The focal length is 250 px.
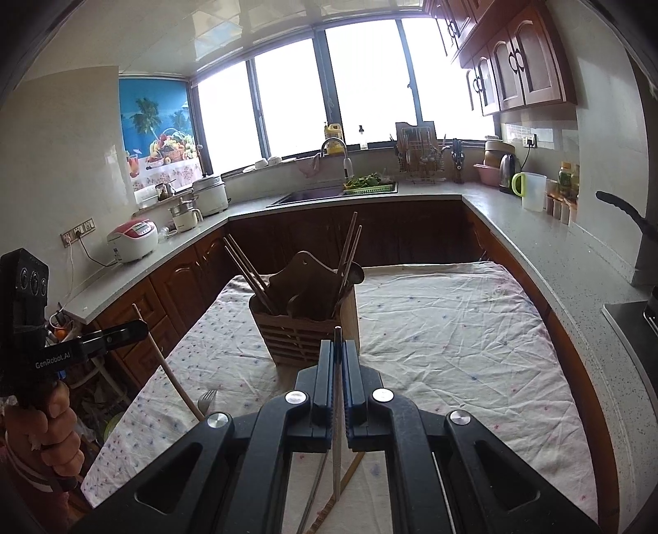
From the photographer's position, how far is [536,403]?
24.6 centimetres

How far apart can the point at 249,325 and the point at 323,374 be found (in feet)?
1.61

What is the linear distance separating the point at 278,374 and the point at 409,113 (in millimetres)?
1988

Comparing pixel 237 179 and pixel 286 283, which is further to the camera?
pixel 237 179

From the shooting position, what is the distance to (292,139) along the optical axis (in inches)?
75.35

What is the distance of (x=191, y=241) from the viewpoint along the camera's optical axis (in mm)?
1249

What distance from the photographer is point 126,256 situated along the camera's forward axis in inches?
41.66

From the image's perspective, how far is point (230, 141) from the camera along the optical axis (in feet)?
6.57

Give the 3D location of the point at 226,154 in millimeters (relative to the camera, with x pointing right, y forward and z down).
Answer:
(-1043, 2076, -1239)

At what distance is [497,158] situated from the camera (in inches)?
46.42

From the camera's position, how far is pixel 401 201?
124.6cm

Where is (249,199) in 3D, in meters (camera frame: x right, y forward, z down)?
(-0.752, 2.064, -0.727)

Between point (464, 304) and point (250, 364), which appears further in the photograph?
point (464, 304)

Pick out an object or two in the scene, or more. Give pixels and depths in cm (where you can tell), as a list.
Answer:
- thin grey metal chopstick (337, 452)
- sink (313, 197)
- grey counter (535, 246): 53.8 cm
- slatted wooden utensil holder (304, 329): 35.3 cm
- kettle (508, 164): 102.7 cm
- rice cooker (134, 240): 102.0 cm

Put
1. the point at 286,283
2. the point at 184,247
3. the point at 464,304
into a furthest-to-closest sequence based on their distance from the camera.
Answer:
the point at 184,247 > the point at 464,304 > the point at 286,283

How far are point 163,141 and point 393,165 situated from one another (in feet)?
6.32

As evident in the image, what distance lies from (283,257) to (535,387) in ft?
4.97

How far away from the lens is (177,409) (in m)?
0.34
